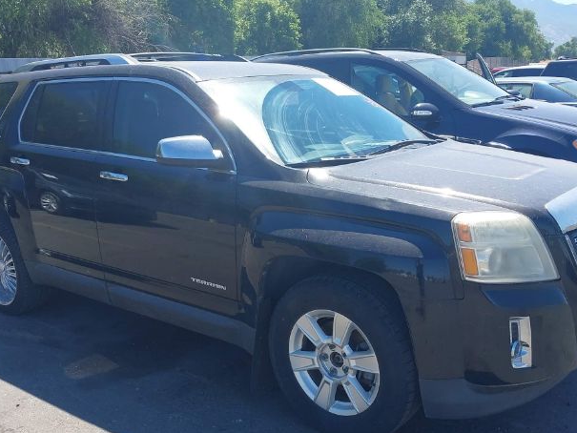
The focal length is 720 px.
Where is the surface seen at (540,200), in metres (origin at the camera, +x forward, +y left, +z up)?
(3.47, -1.21, 0.08)

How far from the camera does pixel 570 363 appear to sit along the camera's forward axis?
336cm

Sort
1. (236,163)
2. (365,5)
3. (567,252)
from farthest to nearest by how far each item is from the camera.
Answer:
(365,5) > (236,163) > (567,252)

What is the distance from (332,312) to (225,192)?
95cm

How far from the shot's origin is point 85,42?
28.2 meters

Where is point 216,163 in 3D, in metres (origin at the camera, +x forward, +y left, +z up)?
(3.98, 0.40, 0.29)

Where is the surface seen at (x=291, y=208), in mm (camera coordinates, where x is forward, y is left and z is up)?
(3711, -15, 41)

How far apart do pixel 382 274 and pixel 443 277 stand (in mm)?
282

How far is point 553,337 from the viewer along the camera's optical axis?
324 cm

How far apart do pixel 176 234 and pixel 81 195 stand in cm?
93

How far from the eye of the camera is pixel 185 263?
4252 mm

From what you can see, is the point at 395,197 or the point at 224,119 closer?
the point at 395,197

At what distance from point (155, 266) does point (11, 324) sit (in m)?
1.81

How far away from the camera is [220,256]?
406 centimetres

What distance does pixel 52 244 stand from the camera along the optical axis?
514cm

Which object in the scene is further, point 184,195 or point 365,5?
point 365,5

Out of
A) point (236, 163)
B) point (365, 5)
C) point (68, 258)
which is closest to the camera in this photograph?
point (236, 163)

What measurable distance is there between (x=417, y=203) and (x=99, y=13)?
89.2 feet

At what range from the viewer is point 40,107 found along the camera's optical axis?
5.31m

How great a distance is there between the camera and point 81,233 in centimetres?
487

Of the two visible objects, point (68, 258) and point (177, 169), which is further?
point (68, 258)

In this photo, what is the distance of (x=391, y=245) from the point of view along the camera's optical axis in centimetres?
332

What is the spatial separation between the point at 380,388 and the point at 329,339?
1.19ft
